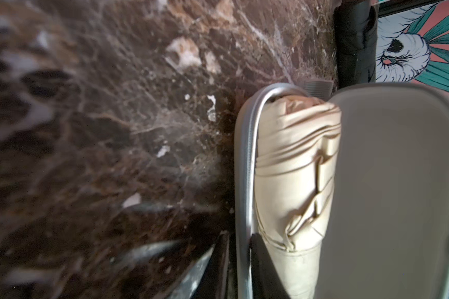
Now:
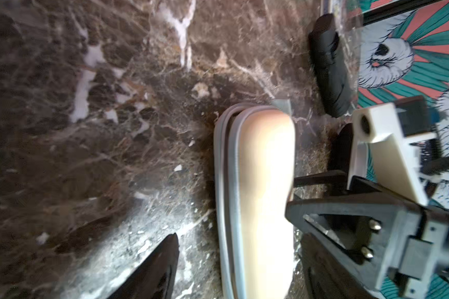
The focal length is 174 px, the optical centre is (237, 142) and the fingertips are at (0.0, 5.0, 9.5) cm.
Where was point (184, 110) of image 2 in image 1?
[150, 86]
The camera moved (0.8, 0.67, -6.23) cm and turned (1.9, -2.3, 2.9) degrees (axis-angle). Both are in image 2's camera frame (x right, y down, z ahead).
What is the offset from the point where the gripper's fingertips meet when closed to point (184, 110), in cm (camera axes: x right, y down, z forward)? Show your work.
Same point in image 1: (150, 86)
Lens distortion: small
Corrected for the turn = (150, 86) rotated by (-1.9, 2.3, -2.9) degrees = (157, 97)
Shift in x = 157 − 184 = -27 px
Pixels from centre = 157 − 237 = -80 px
Depth = (focal length × move right − pixels from centre × move ahead) ÷ shift = (174 × 0.8 − (-80) × (-6.23)) ÷ (-27) = (139.2 − 498.4) ÷ (-27) = -359.2 ÷ (-27) = 13.3 cm
Right of the camera ≈ -4.0 cm
Down from the camera ≈ -2.3 cm
Offset = (right, down, depth) − fingertips = (-4.0, -2.3, 13.3) − (0.0, 5.0, 9.5) = (-4.0, -7.3, 3.8) cm
If I closed now, would that point be between the fingertips? no
